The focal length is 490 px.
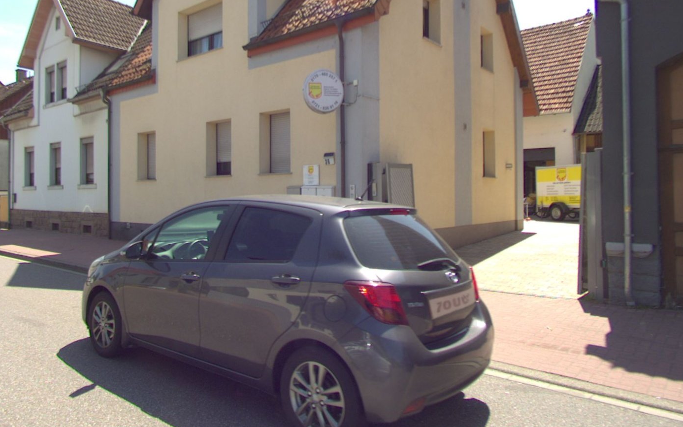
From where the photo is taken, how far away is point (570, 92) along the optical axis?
881 inches

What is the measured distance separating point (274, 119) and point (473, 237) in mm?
8486

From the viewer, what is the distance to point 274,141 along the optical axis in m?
10.8

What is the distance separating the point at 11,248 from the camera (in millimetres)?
12421

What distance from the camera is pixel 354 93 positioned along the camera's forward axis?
9.11 m

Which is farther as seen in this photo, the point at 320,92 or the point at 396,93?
the point at 396,93

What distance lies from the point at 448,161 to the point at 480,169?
2.04 meters

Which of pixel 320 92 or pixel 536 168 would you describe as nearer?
pixel 320 92

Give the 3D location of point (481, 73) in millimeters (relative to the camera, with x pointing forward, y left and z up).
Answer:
(13759, -3793, 3734)

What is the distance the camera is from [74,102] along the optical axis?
15.3 meters

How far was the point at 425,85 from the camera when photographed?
11097mm

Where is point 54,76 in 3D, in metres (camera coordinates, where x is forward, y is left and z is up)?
(17.15, 10.80, 4.99)

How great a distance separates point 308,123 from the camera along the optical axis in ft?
32.2

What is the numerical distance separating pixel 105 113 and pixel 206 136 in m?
5.34

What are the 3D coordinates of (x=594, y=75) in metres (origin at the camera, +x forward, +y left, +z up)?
(25.49, -12.34, 6.67)

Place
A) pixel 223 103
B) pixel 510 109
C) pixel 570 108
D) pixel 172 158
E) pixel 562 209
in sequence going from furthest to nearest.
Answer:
pixel 570 108, pixel 562 209, pixel 510 109, pixel 172 158, pixel 223 103

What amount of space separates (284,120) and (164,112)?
160 inches

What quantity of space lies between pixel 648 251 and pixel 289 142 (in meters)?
6.54

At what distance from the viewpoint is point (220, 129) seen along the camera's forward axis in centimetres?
1185

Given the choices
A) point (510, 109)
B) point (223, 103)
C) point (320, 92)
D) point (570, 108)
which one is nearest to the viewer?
point (320, 92)

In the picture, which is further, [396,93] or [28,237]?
[28,237]

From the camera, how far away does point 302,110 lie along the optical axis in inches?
389

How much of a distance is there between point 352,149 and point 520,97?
9.12 metres
